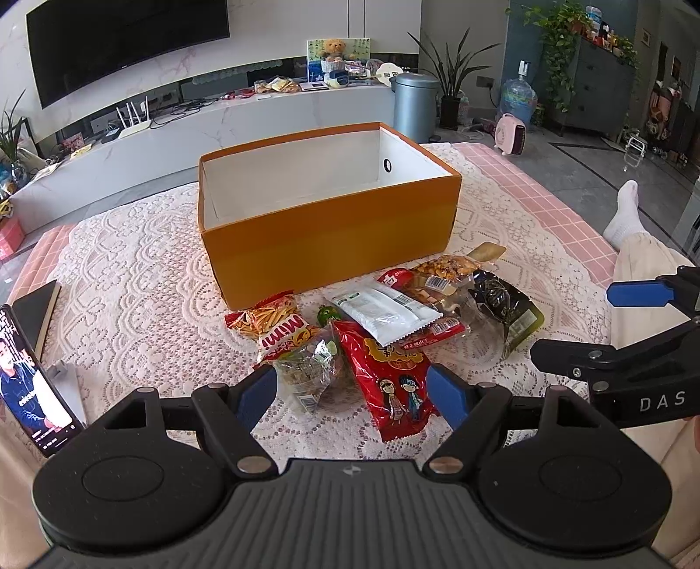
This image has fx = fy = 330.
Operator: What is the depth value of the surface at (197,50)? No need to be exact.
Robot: approx. 1.31 m
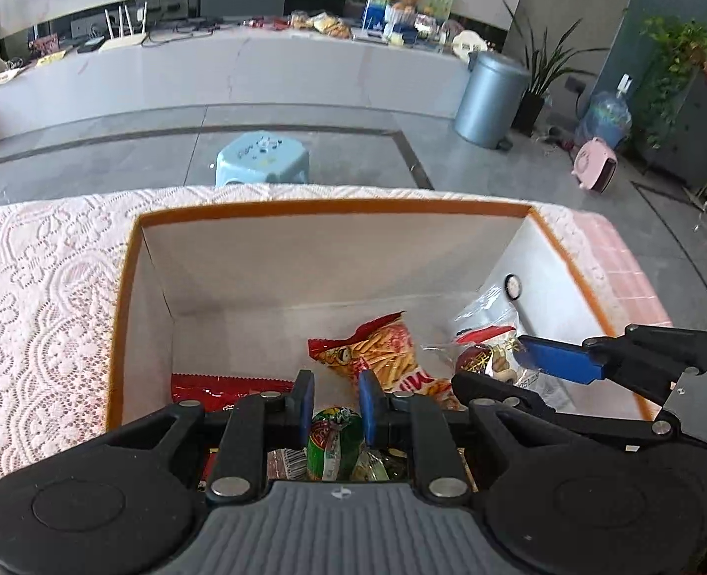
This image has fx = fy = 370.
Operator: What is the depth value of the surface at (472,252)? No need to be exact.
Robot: approx. 0.31 m
